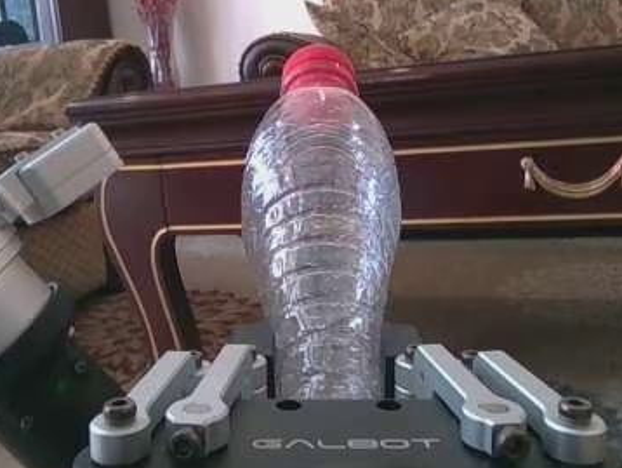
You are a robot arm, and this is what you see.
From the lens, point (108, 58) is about 170 cm away.
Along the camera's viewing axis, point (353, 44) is 213 cm out.
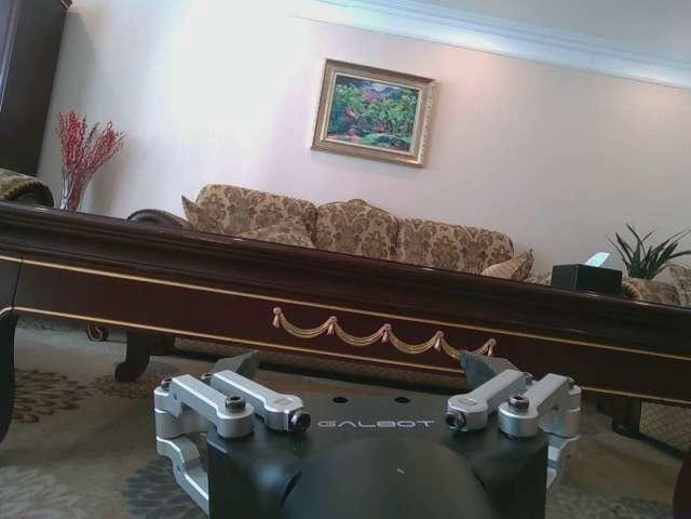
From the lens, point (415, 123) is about 300 cm away.
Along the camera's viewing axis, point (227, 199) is 260 cm out.
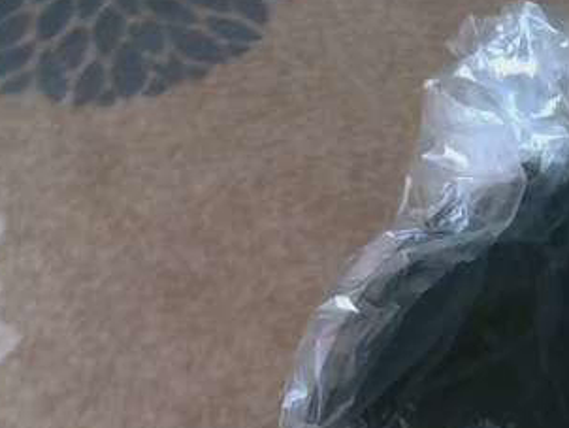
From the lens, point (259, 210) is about 59 cm away.
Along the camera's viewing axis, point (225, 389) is 51 cm out.
